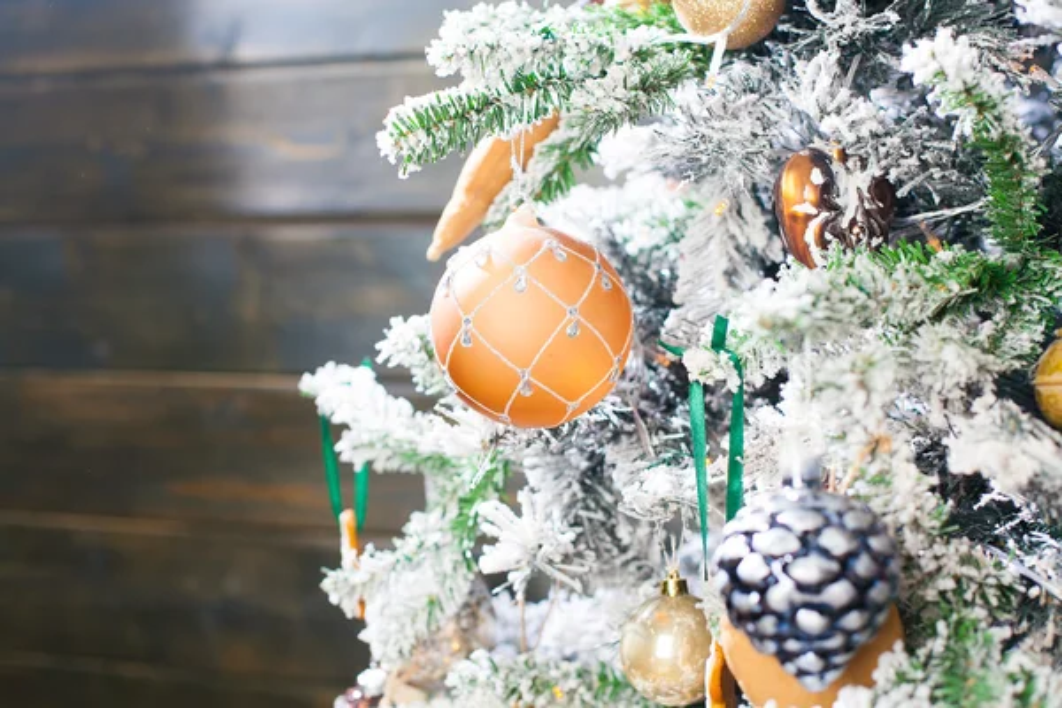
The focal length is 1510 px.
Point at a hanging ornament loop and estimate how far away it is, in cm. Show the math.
Pixel: (703, 436)
Edge pixels: (707, 577), (715, 317)
Apparent size = √((715 - 707)² + (577 - 317)²) = 260 px
Real size ≈ 10.5 cm
Distance from the camera = focal length · real size / apparent size = 1510 · 10.5 / 260 = 61.0 cm
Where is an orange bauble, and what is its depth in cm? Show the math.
Pixel: (531, 324)
Edge pixels: (500, 230), (563, 422)
Apparent size = √((563 - 500)² + (422 - 230)²) = 202 px
Real size ≈ 8.2 cm
Distance from the camera = focal length · real size / apparent size = 1510 · 8.2 / 202 = 61.3 cm
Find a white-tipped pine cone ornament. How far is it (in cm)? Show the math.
Pixel: (808, 579)
Edge pixels: (779, 491), (838, 678)
Apparent size = √((838 - 779)² + (678 - 491)²) = 196 px
Real size ≈ 7.1 cm
Distance from the camera = focal length · real size / apparent size = 1510 · 7.1 / 196 = 54.7 cm
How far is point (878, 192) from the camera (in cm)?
61.2
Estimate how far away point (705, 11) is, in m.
0.624
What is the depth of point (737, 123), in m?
0.636
